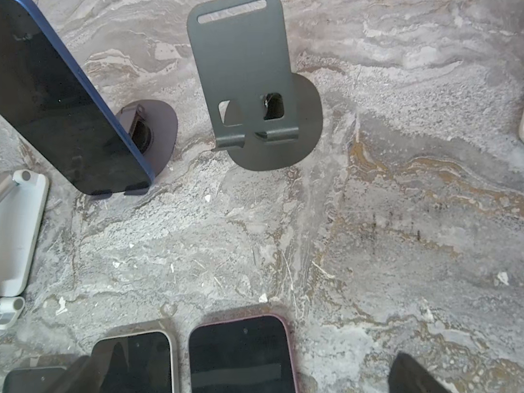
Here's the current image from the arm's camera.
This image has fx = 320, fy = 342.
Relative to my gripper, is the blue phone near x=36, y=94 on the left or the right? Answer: left
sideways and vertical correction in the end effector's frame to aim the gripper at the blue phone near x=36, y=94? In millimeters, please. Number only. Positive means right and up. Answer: [-124, 45]
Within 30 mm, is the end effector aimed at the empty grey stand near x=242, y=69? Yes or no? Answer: No.
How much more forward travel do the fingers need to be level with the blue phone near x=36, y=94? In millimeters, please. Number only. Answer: 143
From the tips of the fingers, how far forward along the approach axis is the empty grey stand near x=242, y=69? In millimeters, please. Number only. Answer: 145
